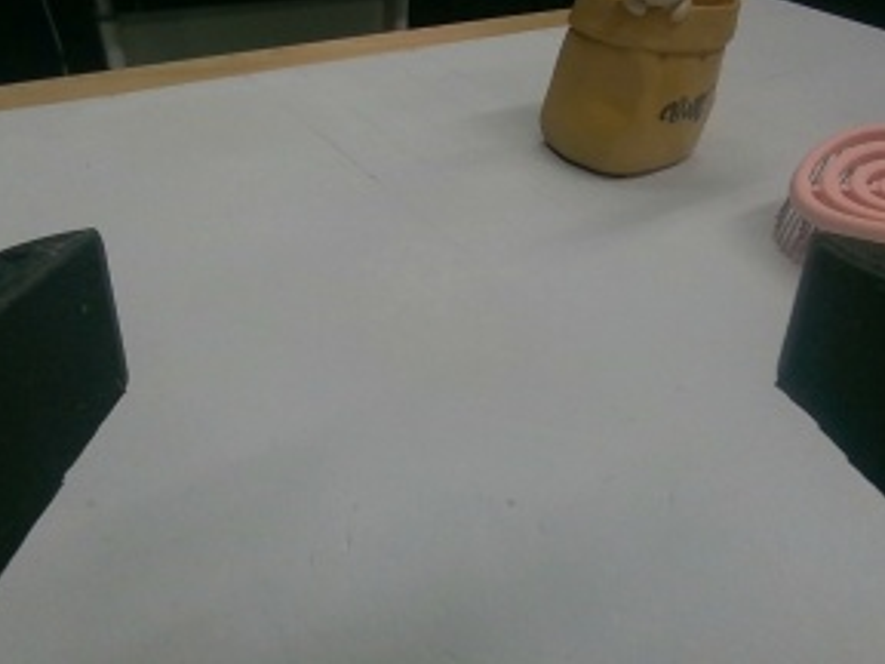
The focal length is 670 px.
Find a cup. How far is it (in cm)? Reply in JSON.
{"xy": [637, 72], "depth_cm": 29.1}
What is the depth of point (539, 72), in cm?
43.8
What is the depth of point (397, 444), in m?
0.185
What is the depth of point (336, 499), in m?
0.170
